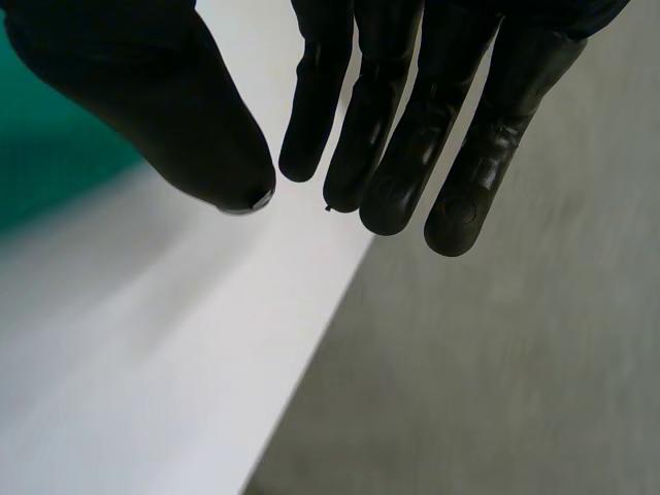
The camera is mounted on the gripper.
1. So how far is the spot at pixel (173, 216) from the spot at pixel (28, 415)? I need it in millimetres.
Around 132 mm.
2. How far off is the spot at pixel (28, 415) from whoever took this picture? I need it in millimetres.
I'd estimate 170 mm.
3. 1500 mm: is the spot at pixel (389, 324) farther than that from the camera?
No
4. how far away is the spot at pixel (297, 240) from the camera in this shot
I need it in millimetres.
Somewhere near 403 mm.
5. Please give distance of the spot at pixel (389, 324) from the spot at pixel (199, 298). I need it in millimetres.
Roughly 556 mm.
